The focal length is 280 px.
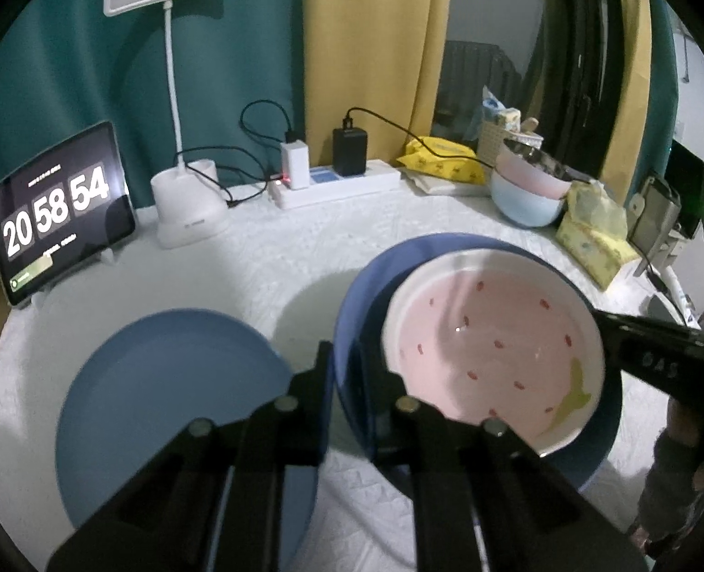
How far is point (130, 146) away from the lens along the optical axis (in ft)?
0.95

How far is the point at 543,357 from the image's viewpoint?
140 millimetres

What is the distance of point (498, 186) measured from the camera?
13.35 inches

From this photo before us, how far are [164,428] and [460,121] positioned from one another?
3.222ft

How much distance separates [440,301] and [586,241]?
297mm

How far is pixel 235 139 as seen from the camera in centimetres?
34.0

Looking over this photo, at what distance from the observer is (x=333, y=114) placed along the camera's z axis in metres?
0.36

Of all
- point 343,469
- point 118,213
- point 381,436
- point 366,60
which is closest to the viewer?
point 381,436

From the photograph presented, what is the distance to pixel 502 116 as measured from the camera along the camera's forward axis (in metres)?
0.37

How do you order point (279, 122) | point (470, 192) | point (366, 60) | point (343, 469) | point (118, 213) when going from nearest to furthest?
point (343, 469) < point (118, 213) < point (366, 60) < point (279, 122) < point (470, 192)

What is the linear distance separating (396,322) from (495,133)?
46.5 cm

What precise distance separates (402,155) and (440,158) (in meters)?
0.09

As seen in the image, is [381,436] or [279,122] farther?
[279,122]

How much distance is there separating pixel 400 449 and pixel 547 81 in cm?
133.8

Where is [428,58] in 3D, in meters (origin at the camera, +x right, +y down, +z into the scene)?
(0.119, -0.346, 0.315)

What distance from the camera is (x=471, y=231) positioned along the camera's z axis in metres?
0.34

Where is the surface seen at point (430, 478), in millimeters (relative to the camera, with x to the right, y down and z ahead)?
(17, 41, 48)

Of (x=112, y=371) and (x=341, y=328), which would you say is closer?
(x=341, y=328)

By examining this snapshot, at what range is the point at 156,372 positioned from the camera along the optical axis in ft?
0.53

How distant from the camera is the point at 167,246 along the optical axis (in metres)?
0.29

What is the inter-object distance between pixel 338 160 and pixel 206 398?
0.34m

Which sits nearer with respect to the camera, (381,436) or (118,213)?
(381,436)

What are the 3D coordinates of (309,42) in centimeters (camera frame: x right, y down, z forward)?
(-5.4, -32.1, 26.7)
